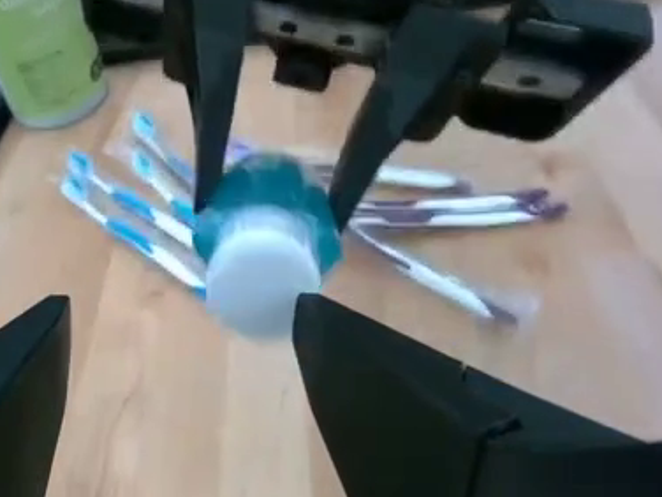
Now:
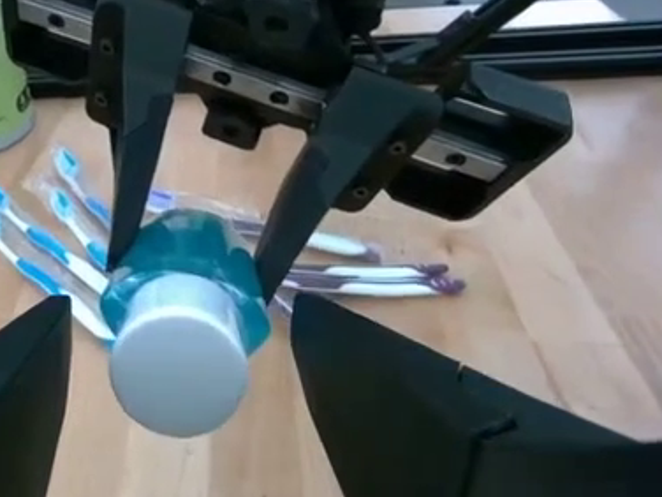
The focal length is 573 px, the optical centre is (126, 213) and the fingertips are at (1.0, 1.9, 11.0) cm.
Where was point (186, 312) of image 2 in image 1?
[269, 237]
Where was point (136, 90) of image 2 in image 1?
[208, 50]
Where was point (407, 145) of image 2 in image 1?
[473, 73]
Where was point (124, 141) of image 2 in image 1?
[200, 98]
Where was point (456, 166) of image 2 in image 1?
[529, 88]
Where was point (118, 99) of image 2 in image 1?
[192, 59]
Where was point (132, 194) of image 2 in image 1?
[212, 145]
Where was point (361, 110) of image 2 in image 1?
[423, 44]
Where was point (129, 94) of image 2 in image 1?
[202, 54]
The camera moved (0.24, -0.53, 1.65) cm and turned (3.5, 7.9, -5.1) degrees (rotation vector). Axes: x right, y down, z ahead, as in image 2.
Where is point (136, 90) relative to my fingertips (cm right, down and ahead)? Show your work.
Same point in image 1: (208, 50)
Lens distortion: small
With the camera's turn undone = (208, 50) rotated by (-3.5, -7.9, 5.1) degrees = (140, 93)
Disparity in x = 140 - 136 = 4 px, too small to triangulate
Estimated depth ≈ 16.5 cm
Right of the camera = (x - centre x) * depth / focal length = (136 - 126) * 16.5 / 573 = 0.3 cm
Down from the camera = (y - centre y) * depth / focal length = (90 - 213) * 16.5 / 573 = -3.5 cm
From the fingertips = (right, down, depth) - fingertips = (0.3, -3.5, 16.5) - (1.0, 1.9, 11.0) = (-0.7, -5.4, 5.5) cm
Between the fingers? no
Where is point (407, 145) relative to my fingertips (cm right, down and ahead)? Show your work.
Same point in image 1: (473, 73)
Lens distortion: too large to triangulate
Estimated depth ≈ 17.4 cm
Right of the camera = (x - centre x) * depth / focal length = (407 - 126) * 17.4 / 573 = 8.5 cm
Down from the camera = (y - centre y) * depth / focal length = (145 - 213) * 17.4 / 573 = -2.1 cm
From the fingertips = (right, down, depth) - fingertips = (8.5, -2.1, 17.4) - (1.0, 1.9, 11.0) = (7.5, -4.0, 6.4) cm
Between the fingers? no
